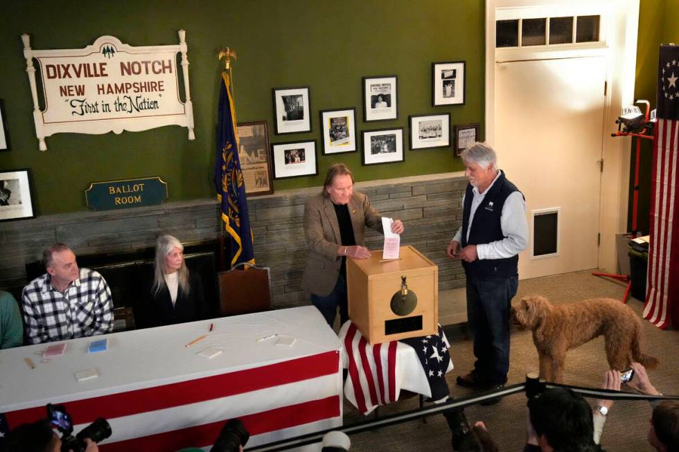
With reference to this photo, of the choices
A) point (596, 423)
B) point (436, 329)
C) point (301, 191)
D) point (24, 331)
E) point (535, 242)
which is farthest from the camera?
point (535, 242)

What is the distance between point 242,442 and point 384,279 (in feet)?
3.33

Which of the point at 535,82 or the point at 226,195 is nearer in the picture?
the point at 226,195

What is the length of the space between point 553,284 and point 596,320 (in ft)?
6.36

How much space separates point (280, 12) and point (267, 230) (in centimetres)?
161

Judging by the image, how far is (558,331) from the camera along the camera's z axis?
3537 millimetres

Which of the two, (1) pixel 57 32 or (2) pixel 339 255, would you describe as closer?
(2) pixel 339 255

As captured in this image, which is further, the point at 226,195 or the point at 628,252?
the point at 628,252

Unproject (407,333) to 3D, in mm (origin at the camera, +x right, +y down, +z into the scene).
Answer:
(332, 531, 3057)

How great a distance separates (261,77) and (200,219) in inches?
44.8

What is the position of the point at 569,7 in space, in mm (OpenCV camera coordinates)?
(1935, -1833, 5227)

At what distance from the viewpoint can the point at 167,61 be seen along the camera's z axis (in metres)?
4.38

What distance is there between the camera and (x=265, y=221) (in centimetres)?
473

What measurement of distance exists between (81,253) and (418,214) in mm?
2584

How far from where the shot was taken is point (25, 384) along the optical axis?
8.57ft

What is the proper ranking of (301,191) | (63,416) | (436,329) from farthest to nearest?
1. (301,191)
2. (436,329)
3. (63,416)

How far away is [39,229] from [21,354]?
161cm

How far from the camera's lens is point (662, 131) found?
4543 millimetres

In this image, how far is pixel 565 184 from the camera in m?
5.60

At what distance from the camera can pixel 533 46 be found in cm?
523

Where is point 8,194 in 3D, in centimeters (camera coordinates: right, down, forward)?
(-226, -22, 424)

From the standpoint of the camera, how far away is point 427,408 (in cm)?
221

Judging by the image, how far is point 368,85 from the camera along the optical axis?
481cm
